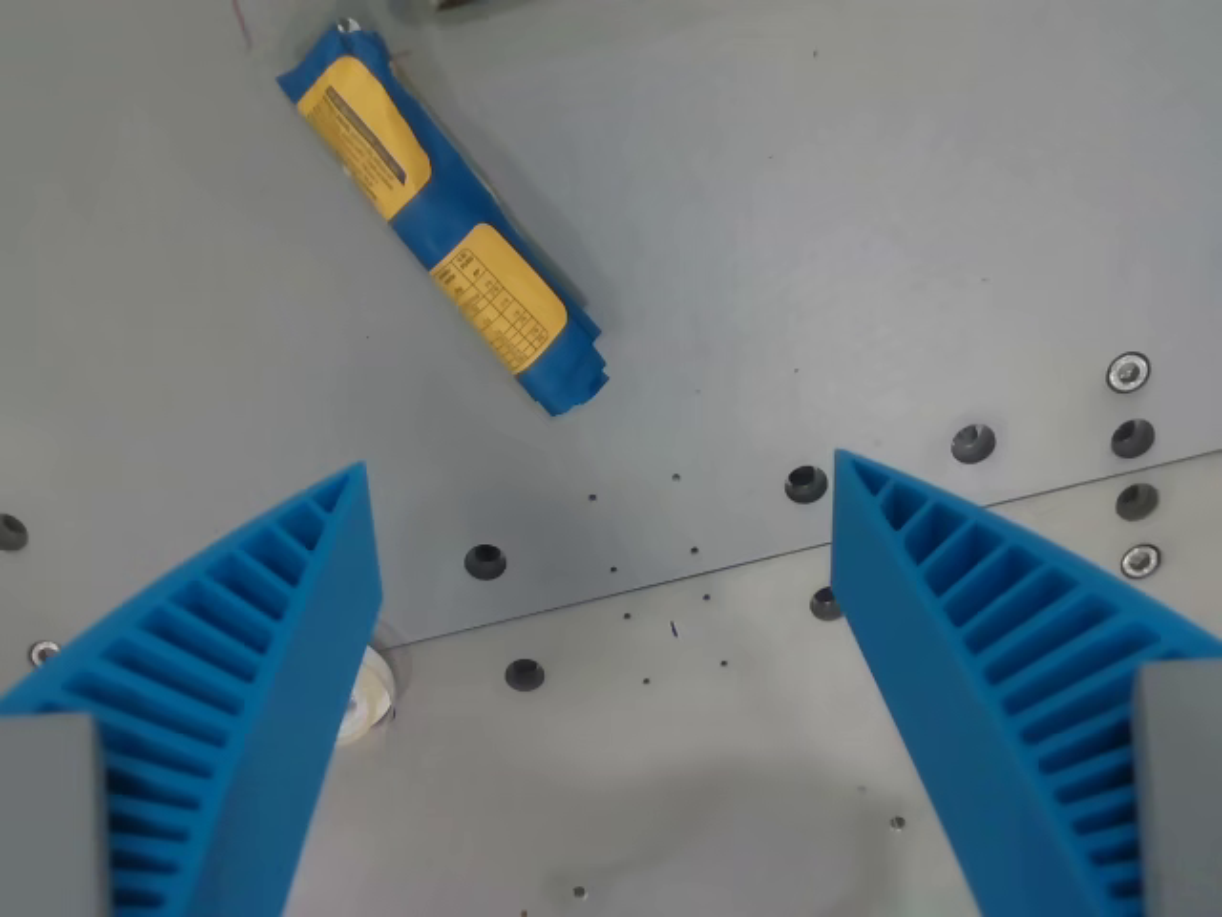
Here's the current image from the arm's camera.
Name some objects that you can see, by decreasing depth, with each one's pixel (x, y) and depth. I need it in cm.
1. white tape roll: [373, 692], 50.7 cm
2. blue and yellow package: [348, 90], 38.3 cm

